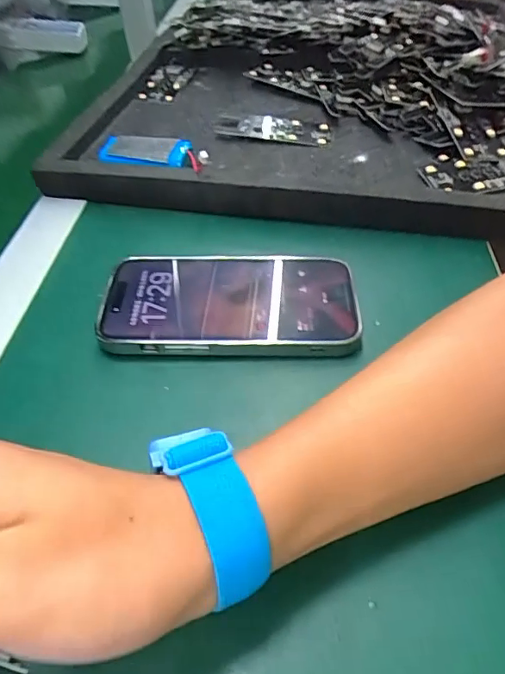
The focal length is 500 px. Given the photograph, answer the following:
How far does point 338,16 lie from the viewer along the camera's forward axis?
0.602 metres

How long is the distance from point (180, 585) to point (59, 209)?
337mm

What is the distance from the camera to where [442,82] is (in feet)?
1.414

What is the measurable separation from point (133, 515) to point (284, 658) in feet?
0.281

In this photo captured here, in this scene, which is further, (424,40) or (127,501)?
(424,40)

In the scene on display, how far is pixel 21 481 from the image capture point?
0.142m

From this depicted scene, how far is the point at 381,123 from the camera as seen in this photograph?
441mm

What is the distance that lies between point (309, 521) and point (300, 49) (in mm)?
505

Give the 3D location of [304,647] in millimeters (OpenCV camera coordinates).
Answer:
(19, 115, 186)

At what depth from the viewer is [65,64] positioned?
2.262ft

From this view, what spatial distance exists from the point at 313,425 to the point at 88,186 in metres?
0.288

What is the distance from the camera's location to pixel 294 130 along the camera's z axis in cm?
43.8

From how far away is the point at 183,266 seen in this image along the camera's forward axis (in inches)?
12.49

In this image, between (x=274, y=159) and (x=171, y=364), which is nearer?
(x=171, y=364)

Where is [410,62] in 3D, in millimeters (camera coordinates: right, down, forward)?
(150, -260, 476)

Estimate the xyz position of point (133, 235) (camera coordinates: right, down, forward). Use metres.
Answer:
(-0.088, -0.075, 0.373)

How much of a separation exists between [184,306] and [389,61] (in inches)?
13.08

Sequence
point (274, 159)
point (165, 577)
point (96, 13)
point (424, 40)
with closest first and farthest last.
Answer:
1. point (165, 577)
2. point (274, 159)
3. point (424, 40)
4. point (96, 13)

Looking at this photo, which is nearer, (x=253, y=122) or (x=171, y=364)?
(x=171, y=364)

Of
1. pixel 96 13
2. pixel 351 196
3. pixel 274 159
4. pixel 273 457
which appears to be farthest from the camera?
pixel 96 13

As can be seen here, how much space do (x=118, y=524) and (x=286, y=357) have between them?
15.4 centimetres

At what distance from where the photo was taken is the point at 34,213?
0.391m

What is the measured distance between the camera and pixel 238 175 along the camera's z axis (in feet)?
1.195
